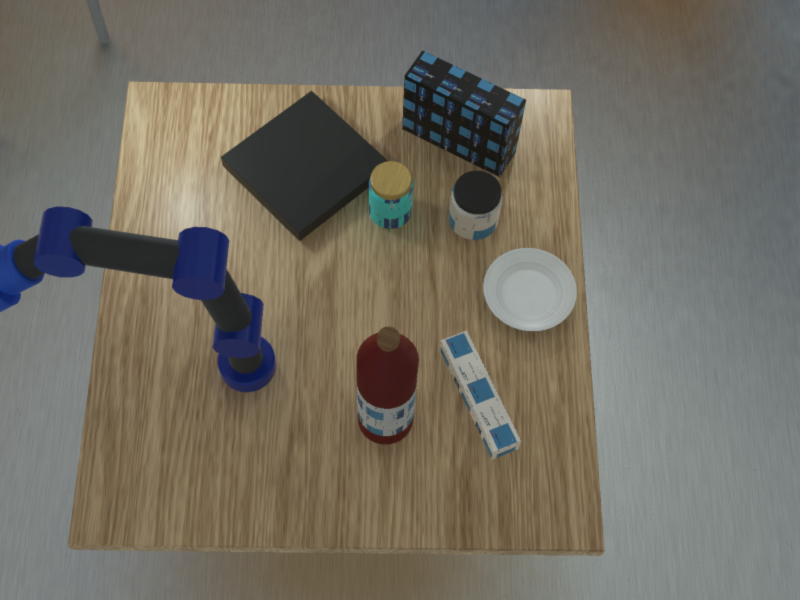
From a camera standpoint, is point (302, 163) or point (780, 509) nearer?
point (302, 163)

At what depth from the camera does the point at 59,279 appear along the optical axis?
2.678 metres

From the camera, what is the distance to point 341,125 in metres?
2.070

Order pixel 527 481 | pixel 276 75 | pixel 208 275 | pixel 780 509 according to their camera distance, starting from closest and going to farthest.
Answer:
pixel 208 275 < pixel 527 481 < pixel 780 509 < pixel 276 75

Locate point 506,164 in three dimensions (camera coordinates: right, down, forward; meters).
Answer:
(0.186, -0.237, 2.063)

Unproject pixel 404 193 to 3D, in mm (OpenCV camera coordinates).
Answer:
(7, -174, 1925)

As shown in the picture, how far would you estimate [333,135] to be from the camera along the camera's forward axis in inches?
81.13

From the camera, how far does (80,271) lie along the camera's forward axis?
5.363 feet

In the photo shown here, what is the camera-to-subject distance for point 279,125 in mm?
2067

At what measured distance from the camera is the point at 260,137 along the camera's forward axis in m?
2.055

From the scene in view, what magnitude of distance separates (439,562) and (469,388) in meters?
0.692

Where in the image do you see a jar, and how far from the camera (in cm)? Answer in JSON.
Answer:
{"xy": [475, 205], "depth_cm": 192.6}

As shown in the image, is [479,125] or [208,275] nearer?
[208,275]

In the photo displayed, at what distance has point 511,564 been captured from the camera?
241.4cm

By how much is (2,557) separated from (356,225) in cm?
105.1

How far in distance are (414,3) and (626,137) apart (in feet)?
2.161

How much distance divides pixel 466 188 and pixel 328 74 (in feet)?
3.663

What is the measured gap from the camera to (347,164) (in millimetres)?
2035

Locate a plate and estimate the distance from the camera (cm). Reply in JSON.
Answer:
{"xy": [530, 289], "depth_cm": 196.5}
